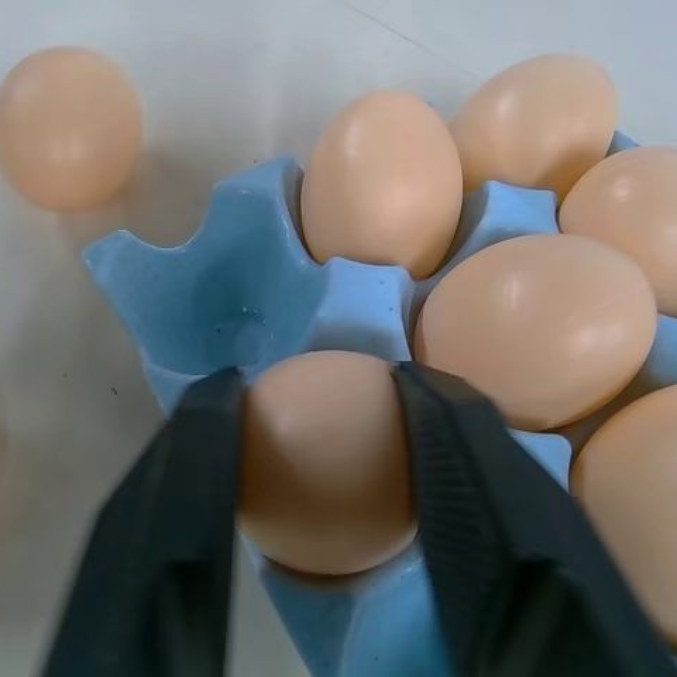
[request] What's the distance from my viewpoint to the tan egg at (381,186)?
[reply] 0.124 m
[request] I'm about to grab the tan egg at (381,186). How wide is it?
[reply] 0.037 m
